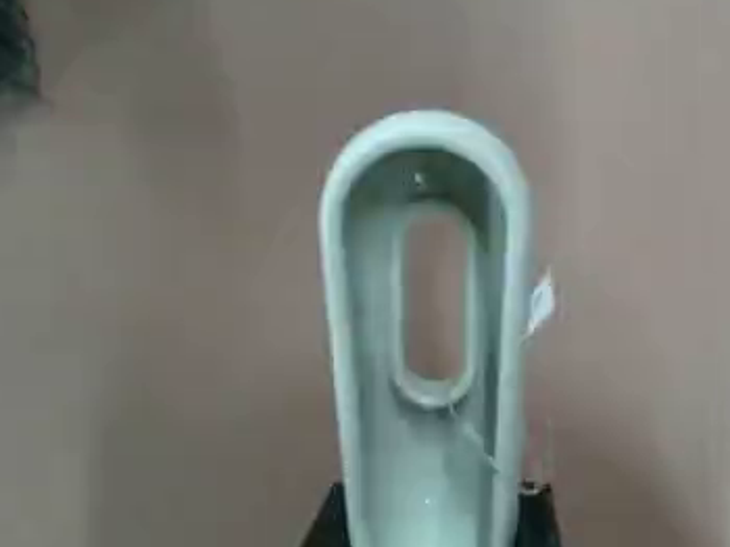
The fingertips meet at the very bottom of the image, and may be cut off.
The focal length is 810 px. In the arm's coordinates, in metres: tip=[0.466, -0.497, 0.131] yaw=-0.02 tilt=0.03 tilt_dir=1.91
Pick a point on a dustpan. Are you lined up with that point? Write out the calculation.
Dustpan: at (426, 545)
Going straight down, the gripper lands at: (444, 526)
Gap right in the picture ≈ -0.002 m
Gap up in the picture ≈ 0.002 m
Picture right, in the arm's axes = (cos(yaw), sin(yaw)) = (cos(-0.02), sin(-0.02)) = (1.000, -0.020)
Picture up, in the arm's axes = (-sin(yaw), cos(yaw)) = (0.020, 1.000)
Move = gap right * picture right + gap up * picture up = -0.002 * (1.000, -0.020) + 0.002 * (0.020, 1.000) = (-0.002, 0.002) m
Goal = tip + move = (0.466, -0.497) + (-0.002, 0.002) = (0.464, -0.495) m
Length of the move = sqrt((-0.002)^2 + 0.002^2) = 0.003 m
Lined up (within 0.02 m)? 0.003 < 0.02, so yes
